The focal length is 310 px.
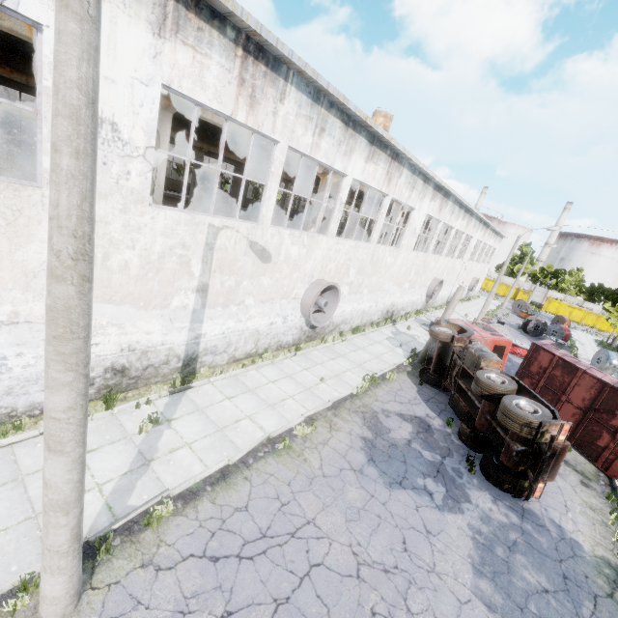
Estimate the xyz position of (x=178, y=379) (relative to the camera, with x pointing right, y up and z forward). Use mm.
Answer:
(-4148, -2220, 9797)

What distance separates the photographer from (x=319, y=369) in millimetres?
13500

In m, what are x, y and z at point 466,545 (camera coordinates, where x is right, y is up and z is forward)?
(3.79, -5.67, 7.43)

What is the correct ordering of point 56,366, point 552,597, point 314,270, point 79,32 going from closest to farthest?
point 79,32
point 56,366
point 552,597
point 314,270

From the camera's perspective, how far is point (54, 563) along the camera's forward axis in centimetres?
404

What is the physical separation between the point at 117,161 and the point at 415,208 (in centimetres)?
1672

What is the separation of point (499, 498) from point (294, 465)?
627 centimetres

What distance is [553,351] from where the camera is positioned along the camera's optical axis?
1473cm

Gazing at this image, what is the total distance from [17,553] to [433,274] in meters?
28.4

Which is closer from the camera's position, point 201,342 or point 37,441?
point 37,441

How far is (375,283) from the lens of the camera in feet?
62.6

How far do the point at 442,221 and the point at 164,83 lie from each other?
2183 centimetres

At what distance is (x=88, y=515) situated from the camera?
584 cm

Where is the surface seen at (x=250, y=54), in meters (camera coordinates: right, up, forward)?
(-1.49, 6.48, 7.87)

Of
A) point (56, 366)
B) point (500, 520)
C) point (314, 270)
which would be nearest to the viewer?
point (56, 366)

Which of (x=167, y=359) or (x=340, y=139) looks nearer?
(x=167, y=359)

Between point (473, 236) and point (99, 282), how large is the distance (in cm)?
3489

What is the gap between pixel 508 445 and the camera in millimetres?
9508

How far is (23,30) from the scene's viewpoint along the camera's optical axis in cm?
684

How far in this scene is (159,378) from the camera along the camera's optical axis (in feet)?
32.1

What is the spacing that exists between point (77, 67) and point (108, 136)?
491 cm

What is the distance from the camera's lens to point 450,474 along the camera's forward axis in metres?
9.55
